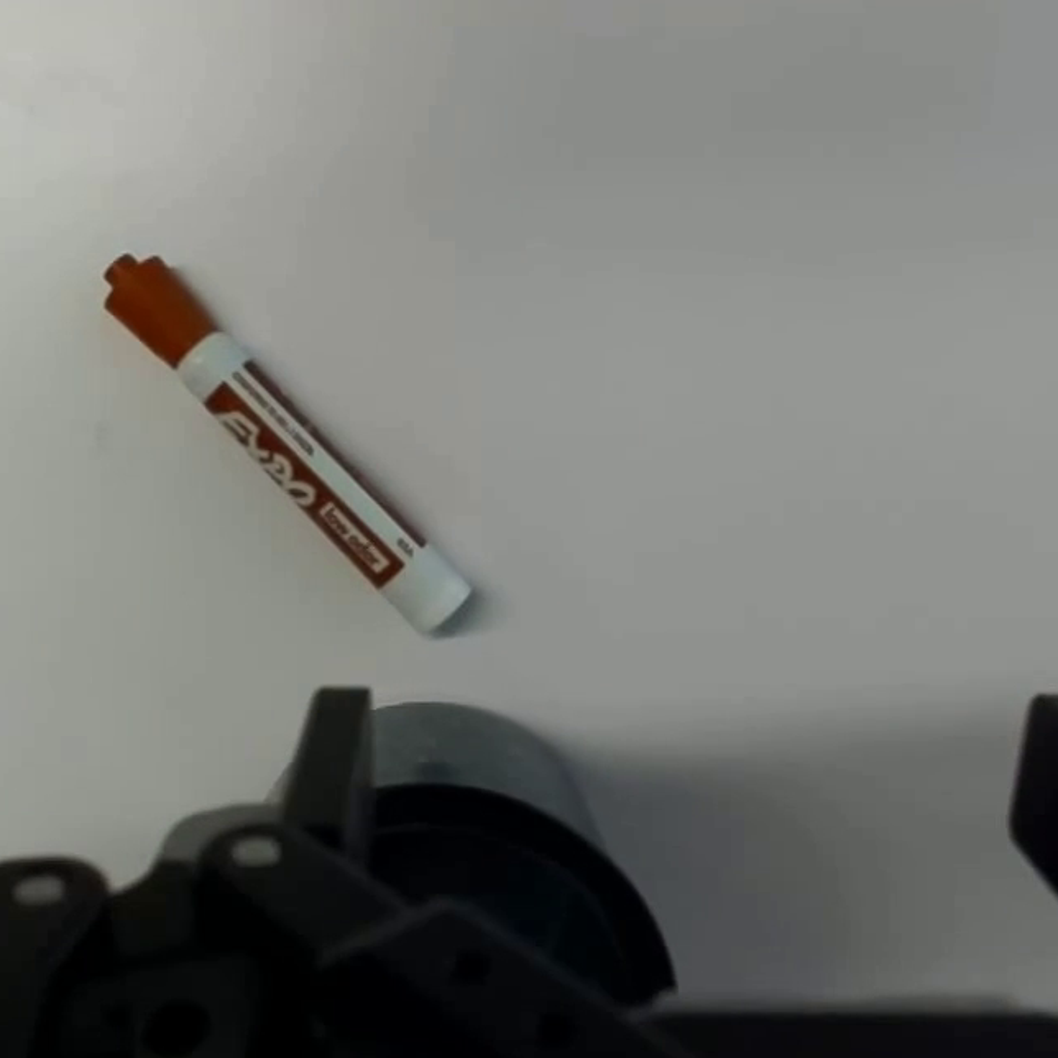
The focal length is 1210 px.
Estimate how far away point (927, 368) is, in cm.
31.9
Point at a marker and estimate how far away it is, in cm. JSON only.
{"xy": [151, 301], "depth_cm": 29.9}
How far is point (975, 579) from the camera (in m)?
0.329
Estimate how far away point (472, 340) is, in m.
0.312
